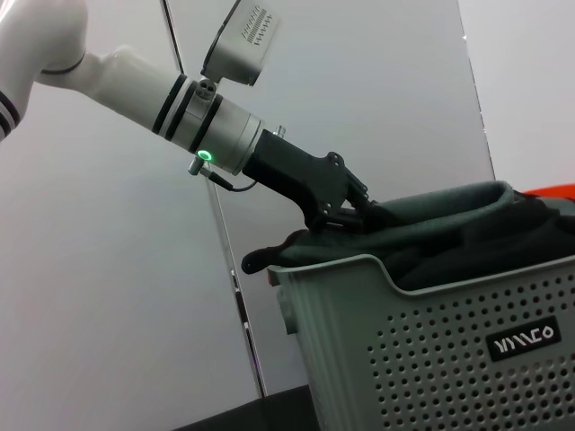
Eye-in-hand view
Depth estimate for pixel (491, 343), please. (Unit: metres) 0.419 metres
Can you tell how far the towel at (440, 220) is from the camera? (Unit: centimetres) 47.4 centimetres
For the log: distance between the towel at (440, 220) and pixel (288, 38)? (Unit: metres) 0.371 metres
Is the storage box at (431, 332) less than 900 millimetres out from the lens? yes
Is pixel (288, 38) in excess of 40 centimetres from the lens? yes
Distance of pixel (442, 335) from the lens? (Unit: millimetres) 419 millimetres
